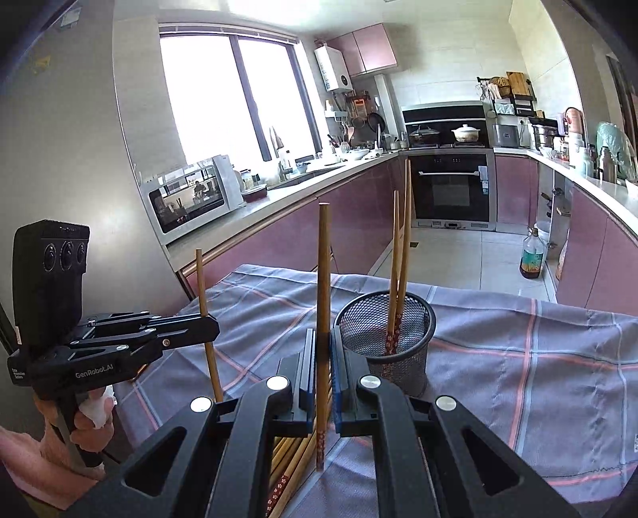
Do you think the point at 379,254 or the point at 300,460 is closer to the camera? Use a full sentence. Between the point at 300,460 and the point at 379,254, the nearer to the camera turns out to be the point at 300,460.
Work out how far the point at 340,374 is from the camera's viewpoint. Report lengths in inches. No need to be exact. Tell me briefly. The depth of the point at 340,374 is 3 inches.
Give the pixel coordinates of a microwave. 191,195
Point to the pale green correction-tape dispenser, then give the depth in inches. I don't see the pale green correction-tape dispenser anywhere in the frame.
